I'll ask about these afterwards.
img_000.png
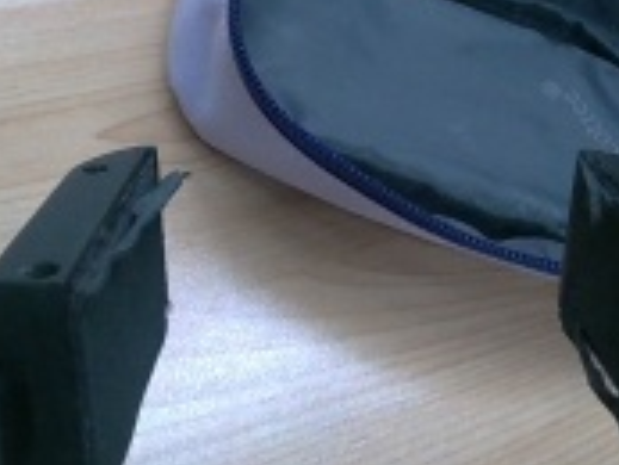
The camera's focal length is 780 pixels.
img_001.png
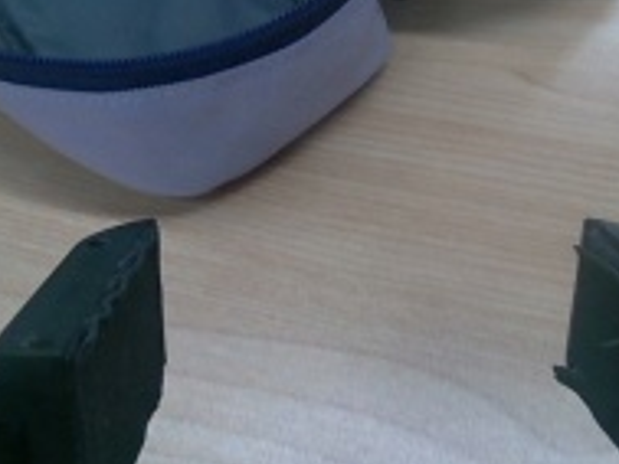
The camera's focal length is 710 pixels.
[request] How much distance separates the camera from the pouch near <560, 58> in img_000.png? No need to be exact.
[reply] 0.27 m
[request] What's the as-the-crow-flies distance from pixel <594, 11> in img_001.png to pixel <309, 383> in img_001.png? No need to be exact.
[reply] 0.15 m
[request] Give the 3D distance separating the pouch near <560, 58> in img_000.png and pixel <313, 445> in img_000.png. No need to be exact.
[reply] 0.16 m
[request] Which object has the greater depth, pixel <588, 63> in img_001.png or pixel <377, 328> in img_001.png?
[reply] Pixel <588, 63> in img_001.png
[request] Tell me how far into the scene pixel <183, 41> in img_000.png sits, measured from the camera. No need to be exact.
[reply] 0.21 m
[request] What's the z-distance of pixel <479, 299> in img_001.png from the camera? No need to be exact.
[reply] 0.17 m
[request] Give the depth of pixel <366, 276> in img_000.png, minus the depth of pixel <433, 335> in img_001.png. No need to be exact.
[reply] 0.05 m
